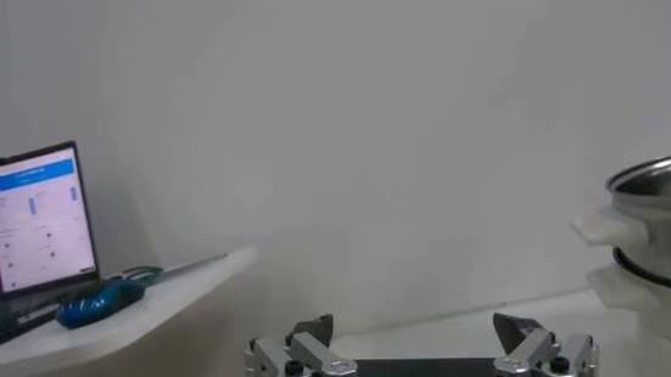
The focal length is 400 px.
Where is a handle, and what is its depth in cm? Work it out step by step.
Location: (604, 228)
Endpoints: (572, 227), (646, 227)
Apparent size = 646 - 572 = 74 px
Actual size ≈ 6.3 cm
Distance = focal length · actual size / apparent size = 400 · 6.3 / 74 = 34.1 cm
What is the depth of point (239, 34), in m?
0.660
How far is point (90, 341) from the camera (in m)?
0.349
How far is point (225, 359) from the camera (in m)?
0.788
